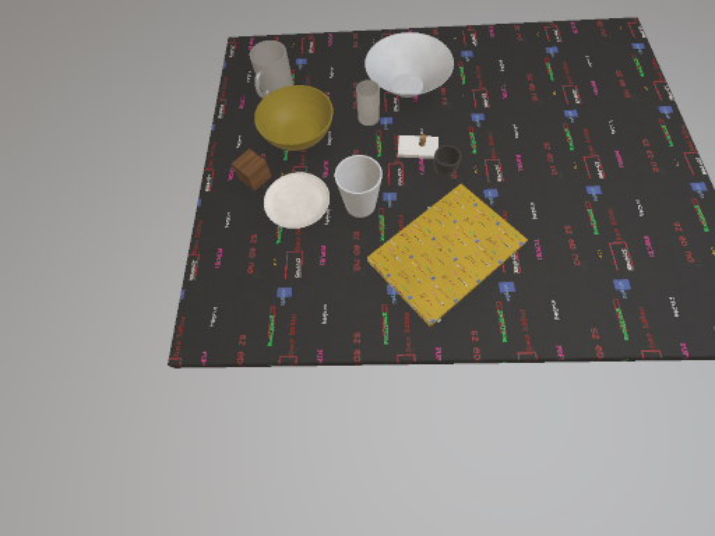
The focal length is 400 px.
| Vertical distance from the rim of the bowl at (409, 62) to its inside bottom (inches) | 2 |
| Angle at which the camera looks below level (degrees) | 66 |
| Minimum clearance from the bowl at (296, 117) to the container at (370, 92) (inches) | 2 |
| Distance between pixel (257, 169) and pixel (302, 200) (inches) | 4 |
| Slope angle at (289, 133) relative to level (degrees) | 2 |
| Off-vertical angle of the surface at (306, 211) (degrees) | 89 |
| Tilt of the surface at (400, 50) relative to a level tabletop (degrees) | 46 |
